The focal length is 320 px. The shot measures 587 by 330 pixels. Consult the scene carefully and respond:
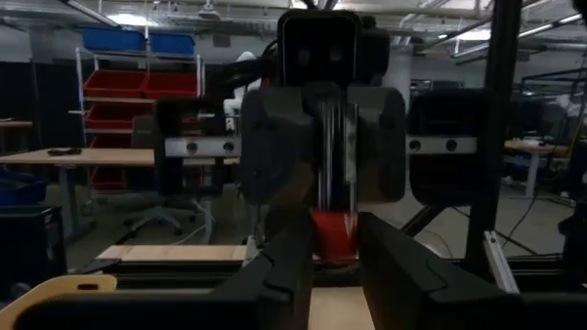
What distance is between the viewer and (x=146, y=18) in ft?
14.924

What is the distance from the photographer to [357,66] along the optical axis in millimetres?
191

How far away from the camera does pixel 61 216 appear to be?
87.05 inches

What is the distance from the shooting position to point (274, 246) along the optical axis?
0.077m

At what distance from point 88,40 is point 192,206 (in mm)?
2084

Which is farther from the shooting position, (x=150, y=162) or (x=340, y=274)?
(x=150, y=162)

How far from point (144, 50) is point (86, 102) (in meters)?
0.841

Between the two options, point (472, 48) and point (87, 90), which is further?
point (472, 48)

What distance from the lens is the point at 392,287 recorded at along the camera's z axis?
7.3 centimetres

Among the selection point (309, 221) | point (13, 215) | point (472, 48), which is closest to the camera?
point (309, 221)

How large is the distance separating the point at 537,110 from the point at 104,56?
5.933 meters

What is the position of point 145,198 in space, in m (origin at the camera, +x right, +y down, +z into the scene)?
(-1.650, 0.376, 3.550)

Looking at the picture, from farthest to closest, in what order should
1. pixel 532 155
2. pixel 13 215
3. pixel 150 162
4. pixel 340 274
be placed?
pixel 532 155, pixel 150 162, pixel 13 215, pixel 340 274

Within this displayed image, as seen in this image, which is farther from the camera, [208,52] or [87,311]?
[208,52]

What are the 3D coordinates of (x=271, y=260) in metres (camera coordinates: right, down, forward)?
(-0.005, 0.021, 0.070)

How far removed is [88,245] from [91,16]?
3205 mm

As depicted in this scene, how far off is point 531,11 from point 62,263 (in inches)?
244.24

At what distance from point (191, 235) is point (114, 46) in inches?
89.27

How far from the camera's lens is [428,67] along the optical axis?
200.25 inches

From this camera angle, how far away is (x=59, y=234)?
2140 millimetres

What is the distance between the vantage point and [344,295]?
0.543m

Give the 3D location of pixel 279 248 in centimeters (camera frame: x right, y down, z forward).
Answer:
(-0.3, 2.0, 7.6)

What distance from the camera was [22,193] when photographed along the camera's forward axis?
2.707 meters
